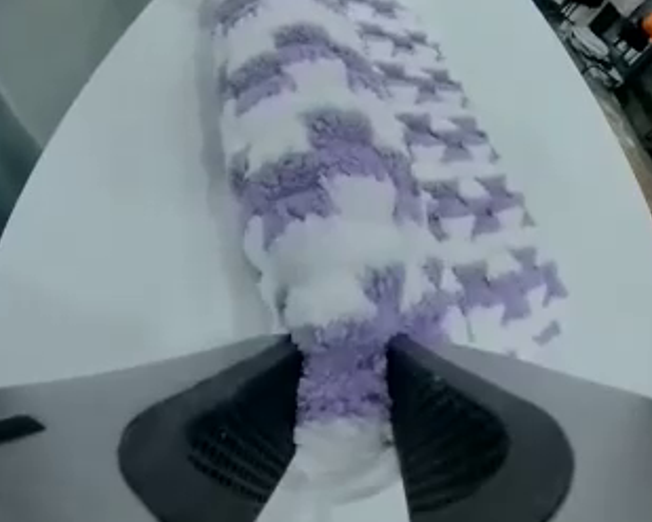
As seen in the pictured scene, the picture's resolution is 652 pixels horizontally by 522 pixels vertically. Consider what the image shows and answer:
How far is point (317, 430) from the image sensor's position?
113mm

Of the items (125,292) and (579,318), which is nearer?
(125,292)

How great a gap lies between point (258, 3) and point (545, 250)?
24.2 cm

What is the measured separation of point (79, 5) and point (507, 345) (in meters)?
2.165

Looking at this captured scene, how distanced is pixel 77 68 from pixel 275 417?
5.359ft

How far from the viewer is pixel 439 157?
7.96 inches

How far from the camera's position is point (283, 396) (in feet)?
0.328

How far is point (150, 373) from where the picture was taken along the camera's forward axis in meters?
0.079

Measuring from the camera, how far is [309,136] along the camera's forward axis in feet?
0.370

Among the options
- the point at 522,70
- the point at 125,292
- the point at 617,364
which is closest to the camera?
the point at 125,292

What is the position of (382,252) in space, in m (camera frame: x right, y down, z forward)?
(0.020, -0.003, 0.113)

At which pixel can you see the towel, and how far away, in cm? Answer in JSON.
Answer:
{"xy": [347, 148], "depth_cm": 11.2}

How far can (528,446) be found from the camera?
0.166 ft

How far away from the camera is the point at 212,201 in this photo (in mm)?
156

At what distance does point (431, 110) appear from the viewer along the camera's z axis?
0.712 ft

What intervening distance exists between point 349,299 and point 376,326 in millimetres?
13

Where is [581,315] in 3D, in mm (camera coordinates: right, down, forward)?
(178, 48, 193)

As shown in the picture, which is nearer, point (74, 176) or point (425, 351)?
point (425, 351)
